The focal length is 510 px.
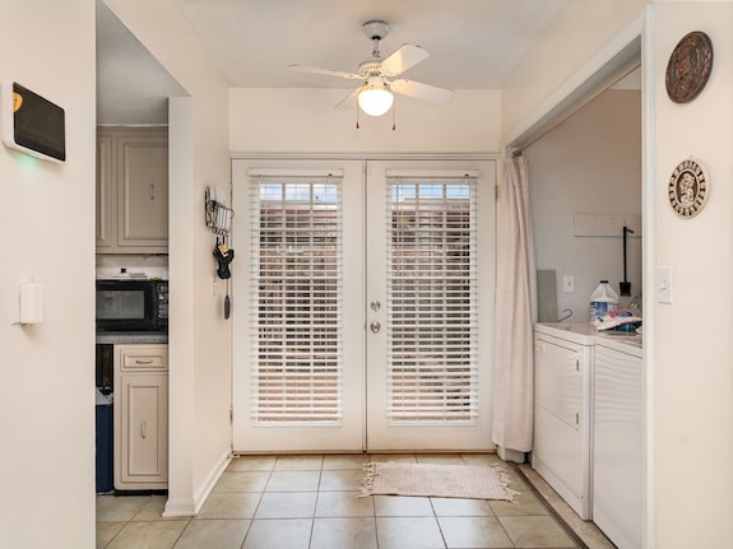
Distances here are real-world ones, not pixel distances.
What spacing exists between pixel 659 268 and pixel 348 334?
2.30m

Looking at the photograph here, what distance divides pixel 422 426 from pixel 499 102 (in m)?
2.41

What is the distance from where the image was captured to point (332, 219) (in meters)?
3.65

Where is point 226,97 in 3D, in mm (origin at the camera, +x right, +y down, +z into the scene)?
(-978, -1236, 3560)

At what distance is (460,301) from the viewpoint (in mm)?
3704

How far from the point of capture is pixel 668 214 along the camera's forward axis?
1.66 metres

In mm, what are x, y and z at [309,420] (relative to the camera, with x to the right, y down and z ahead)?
(-412, 1053, 3664)

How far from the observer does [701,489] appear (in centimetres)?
150

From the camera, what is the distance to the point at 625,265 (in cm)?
353

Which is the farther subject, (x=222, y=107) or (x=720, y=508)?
(x=222, y=107)

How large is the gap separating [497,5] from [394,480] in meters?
2.74

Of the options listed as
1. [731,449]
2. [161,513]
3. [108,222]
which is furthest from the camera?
[108,222]

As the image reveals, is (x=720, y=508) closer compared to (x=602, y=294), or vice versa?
(x=720, y=508)

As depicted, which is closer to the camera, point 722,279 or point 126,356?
point 722,279

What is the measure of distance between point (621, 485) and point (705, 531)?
0.85 meters

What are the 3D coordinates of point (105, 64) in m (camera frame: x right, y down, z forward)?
(-1.21, -0.97, 2.36)

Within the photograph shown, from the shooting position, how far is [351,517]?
2727 millimetres

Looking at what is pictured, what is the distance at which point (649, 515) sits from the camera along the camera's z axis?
5.77 ft

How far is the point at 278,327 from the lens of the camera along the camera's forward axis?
364 centimetres

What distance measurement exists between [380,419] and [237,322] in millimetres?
1243

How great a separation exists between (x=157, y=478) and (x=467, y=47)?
3.09m

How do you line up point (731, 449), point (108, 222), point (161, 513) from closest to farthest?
point (731, 449)
point (161, 513)
point (108, 222)

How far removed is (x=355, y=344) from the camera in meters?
3.68
